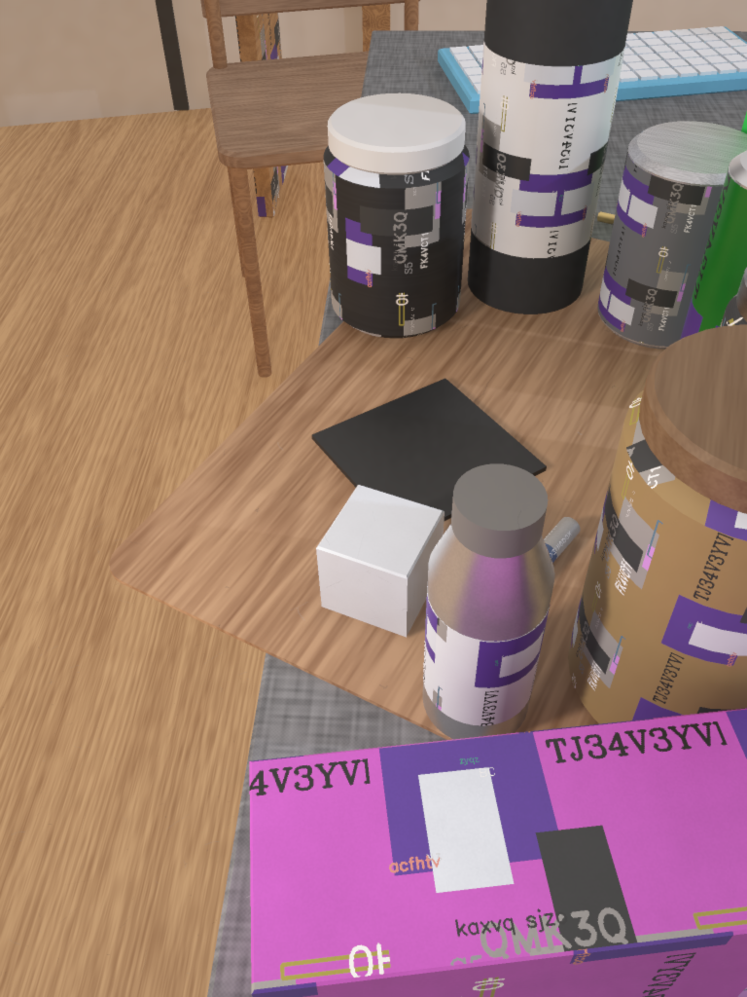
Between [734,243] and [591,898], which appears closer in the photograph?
[591,898]

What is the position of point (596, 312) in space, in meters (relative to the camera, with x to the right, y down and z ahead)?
(0.142, -0.119, 0.560)

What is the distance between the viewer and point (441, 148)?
463mm

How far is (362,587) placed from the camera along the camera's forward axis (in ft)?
1.23

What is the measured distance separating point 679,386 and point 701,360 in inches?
0.63

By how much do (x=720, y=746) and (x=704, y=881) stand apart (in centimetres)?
4.4

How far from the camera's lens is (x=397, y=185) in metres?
0.47

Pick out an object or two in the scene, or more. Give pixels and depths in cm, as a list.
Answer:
- can [663, 228]: 47.6 cm
- block [378, 559]: 36.3 cm

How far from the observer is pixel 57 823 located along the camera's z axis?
1122 mm

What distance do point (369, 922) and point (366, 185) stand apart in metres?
0.37

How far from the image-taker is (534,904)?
0.789 feet

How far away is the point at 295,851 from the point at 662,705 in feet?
0.47

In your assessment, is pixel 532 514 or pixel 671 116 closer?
pixel 532 514

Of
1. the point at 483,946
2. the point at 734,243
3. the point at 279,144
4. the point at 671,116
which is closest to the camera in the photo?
the point at 483,946

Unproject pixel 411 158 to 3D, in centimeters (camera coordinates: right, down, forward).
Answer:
(2.0, -17.8, 46.0)

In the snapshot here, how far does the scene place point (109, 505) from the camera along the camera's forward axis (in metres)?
1.52

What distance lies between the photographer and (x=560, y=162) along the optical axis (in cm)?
48.8

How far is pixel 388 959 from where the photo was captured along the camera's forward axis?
231 mm
